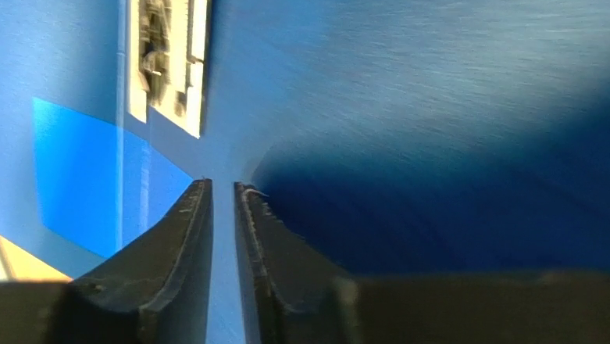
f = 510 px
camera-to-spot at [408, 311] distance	35 millimetres
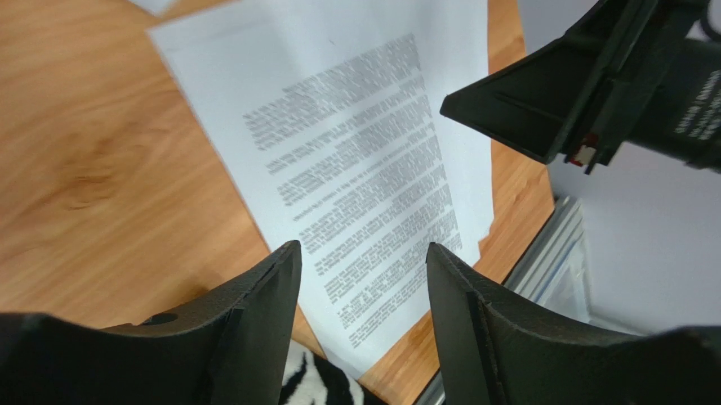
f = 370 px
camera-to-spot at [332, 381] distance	273 millimetres
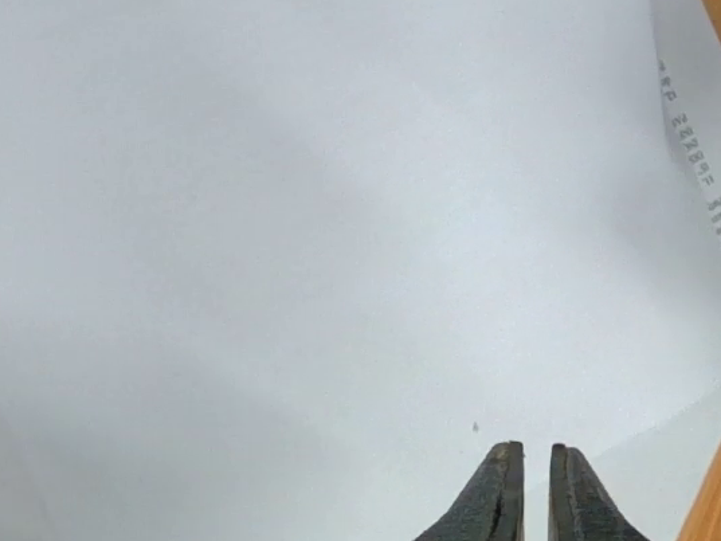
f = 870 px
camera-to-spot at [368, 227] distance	243 millimetres
